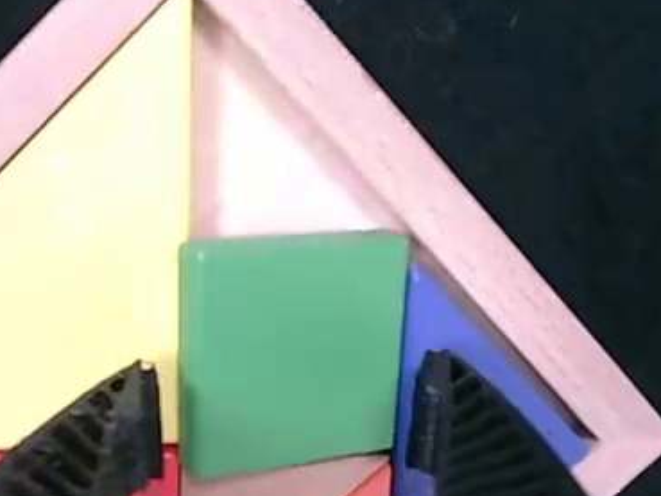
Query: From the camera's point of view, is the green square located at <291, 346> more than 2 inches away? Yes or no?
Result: yes
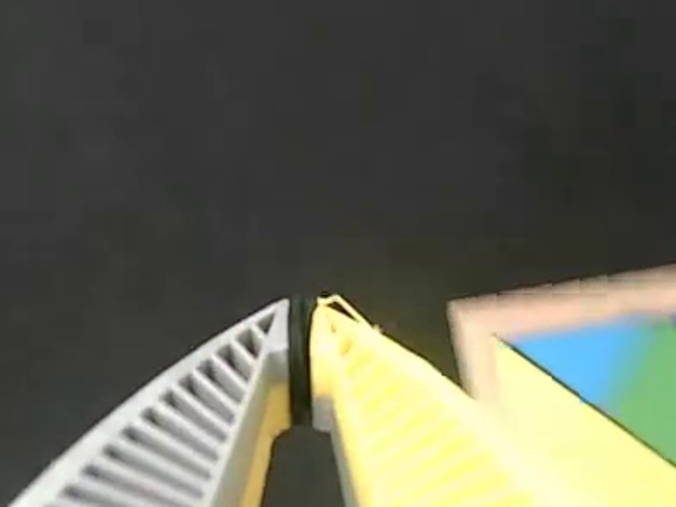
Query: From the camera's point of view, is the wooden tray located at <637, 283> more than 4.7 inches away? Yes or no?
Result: yes
